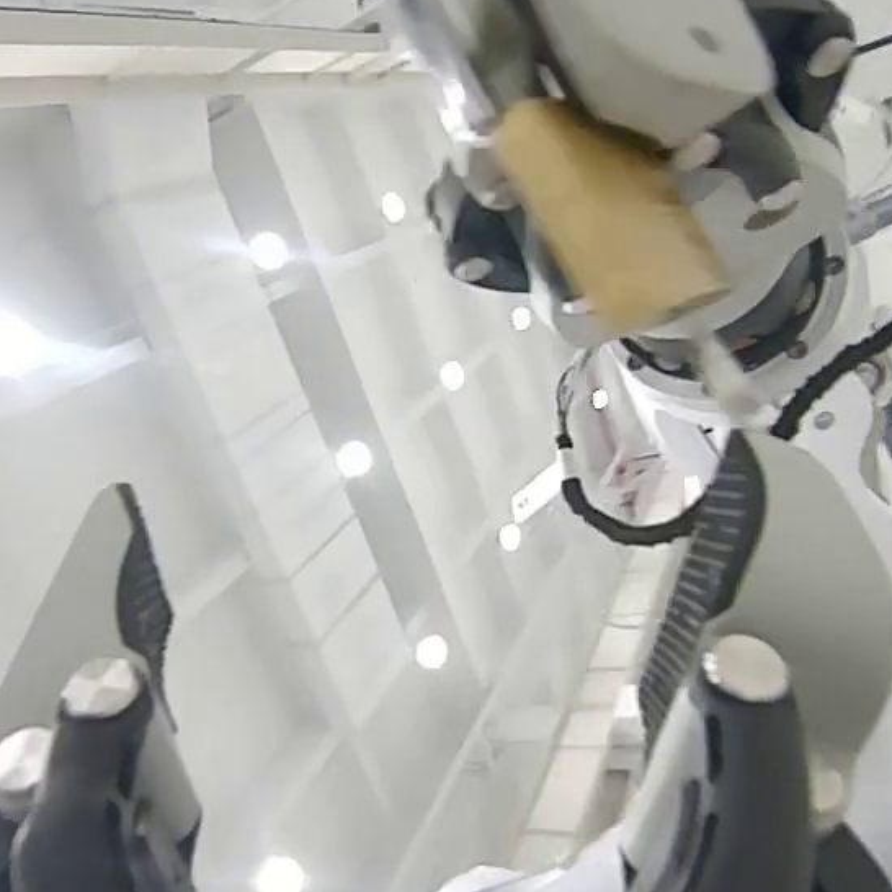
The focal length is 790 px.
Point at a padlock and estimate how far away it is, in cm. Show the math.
Pixel: (610, 216)
Endpoints: (542, 98), (673, 320)
Span in pixels = √((673 - 542)² + (320 - 98)²) = 258 px
Real span ≈ 3.5 cm
Distance from the camera = focal length × real span / span in pixels = 790 × 3.5 / 258 = 10.7 cm
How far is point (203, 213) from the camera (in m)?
4.080
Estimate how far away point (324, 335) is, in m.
4.693
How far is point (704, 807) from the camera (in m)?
0.072
